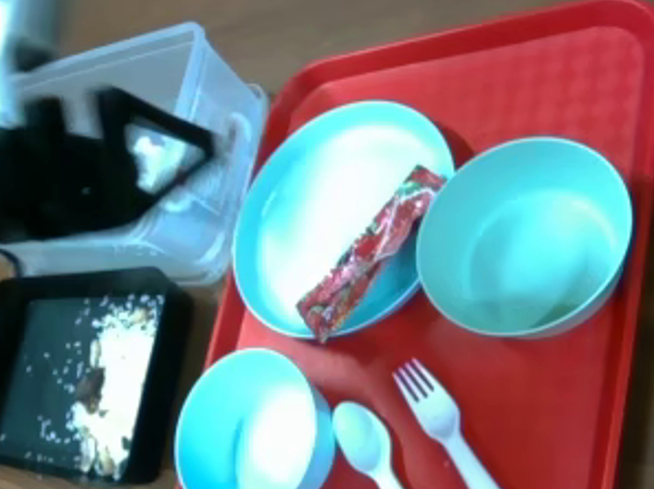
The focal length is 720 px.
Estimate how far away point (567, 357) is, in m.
0.410
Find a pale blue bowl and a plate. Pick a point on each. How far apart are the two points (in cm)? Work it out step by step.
Pale blue bowl: at (527, 221), depth ≈ 44.5 cm
Plate: at (331, 175), depth ≈ 55.3 cm
Gap in the image plane ≈ 12.5 cm
Depth gap = 55.3 − 44.5 = 10.8 cm
Distance = √(gap in the image plane² + depth gap²) = √(12.5² + 10.8²) = 16.5 cm
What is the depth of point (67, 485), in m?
0.644
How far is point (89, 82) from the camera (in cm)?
67.0
